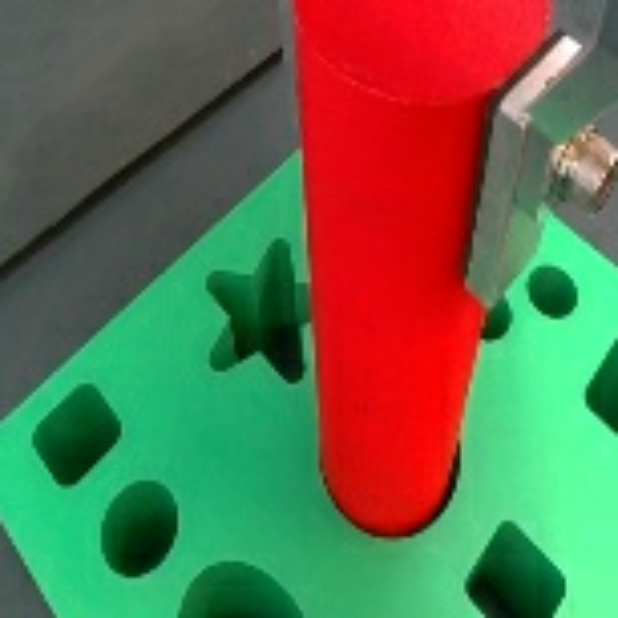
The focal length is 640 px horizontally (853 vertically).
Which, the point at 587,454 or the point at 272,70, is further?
the point at 272,70

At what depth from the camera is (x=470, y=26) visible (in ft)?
0.370

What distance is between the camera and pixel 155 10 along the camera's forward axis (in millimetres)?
377

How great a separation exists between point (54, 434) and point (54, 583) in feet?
0.162

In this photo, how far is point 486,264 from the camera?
0.408ft

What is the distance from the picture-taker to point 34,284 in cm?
34.1

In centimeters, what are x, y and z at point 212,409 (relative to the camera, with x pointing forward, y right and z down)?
(24.4, -3.6, 2.9)

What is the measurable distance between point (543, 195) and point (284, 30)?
2.51 inches

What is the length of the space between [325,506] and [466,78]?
0.145 metres

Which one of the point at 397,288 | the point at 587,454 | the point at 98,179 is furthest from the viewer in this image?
the point at 98,179

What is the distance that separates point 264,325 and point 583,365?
0.462ft

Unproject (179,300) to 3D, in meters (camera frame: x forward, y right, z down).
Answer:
(0.267, -0.053, -0.003)

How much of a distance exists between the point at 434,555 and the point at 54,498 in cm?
13.4

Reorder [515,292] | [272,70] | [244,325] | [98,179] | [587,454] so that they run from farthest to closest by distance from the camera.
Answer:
[272,70]
[98,179]
[244,325]
[515,292]
[587,454]

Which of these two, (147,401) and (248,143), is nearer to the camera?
(147,401)

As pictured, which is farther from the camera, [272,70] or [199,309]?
[272,70]

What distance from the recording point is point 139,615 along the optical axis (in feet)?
0.692

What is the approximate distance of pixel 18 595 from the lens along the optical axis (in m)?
0.267

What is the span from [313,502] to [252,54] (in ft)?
0.850

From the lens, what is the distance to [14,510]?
22.9cm

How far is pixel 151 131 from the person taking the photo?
0.382 m

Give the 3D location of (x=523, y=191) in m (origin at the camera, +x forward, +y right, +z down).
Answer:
(0.109, 0.038, -0.016)

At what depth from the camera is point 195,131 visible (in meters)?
0.393
